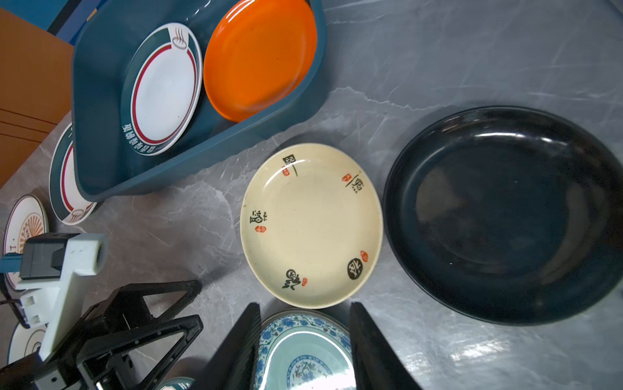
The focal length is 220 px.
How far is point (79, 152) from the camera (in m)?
0.29
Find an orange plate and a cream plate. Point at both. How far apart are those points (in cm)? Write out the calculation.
Orange plate: at (260, 50), depth ≈ 26.8 cm
Cream plate: at (310, 213), depth ≈ 23.7 cm
Offset in the image plane ≈ 19.2 cm
Depth offset = 26.8 − 23.7 = 3.1 cm
Straight-line distance = √(offset in the image plane² + depth offset²) = √(19.2² + 3.1²) = 19.4 cm
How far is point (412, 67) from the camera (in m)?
0.21
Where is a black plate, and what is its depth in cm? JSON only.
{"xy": [503, 199], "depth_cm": 16.8}
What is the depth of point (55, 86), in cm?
42.2
